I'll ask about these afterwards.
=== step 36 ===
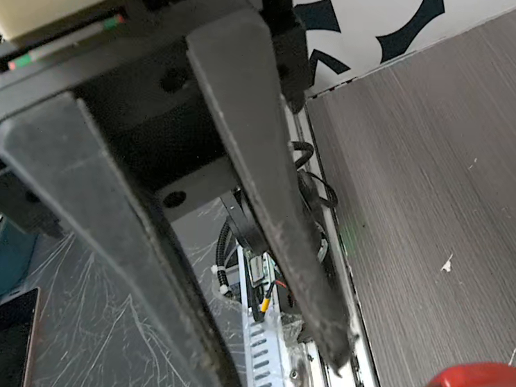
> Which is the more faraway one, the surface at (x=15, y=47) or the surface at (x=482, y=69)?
the surface at (x=482, y=69)
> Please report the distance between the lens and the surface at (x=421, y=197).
52.4 centimetres
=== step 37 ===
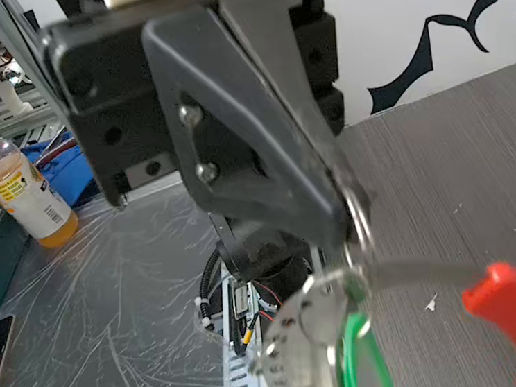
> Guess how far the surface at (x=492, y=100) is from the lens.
63.5 centimetres
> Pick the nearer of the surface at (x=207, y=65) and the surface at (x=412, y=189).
the surface at (x=207, y=65)
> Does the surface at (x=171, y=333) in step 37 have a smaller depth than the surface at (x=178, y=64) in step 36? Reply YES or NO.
NO
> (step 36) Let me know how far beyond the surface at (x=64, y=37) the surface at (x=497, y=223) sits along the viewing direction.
33.7 centimetres
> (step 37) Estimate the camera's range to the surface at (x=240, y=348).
51.5 centimetres
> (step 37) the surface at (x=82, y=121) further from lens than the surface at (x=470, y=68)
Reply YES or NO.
NO
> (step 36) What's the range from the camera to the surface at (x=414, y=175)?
54.5 centimetres
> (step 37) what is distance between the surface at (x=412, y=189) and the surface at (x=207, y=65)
50.3 centimetres
